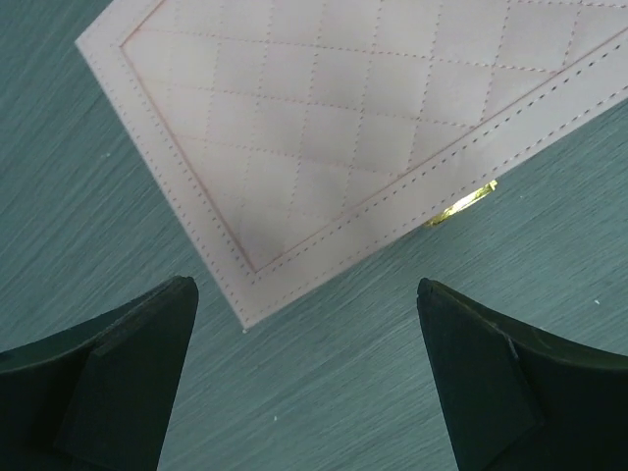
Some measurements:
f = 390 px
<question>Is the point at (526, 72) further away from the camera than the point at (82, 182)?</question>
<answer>no</answer>
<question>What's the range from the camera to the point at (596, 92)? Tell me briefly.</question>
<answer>About 20.9 centimeters from the camera.</answer>
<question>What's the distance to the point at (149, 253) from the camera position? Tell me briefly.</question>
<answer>Close to 31.9 centimeters.</answer>
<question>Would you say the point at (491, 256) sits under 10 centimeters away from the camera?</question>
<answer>no</answer>
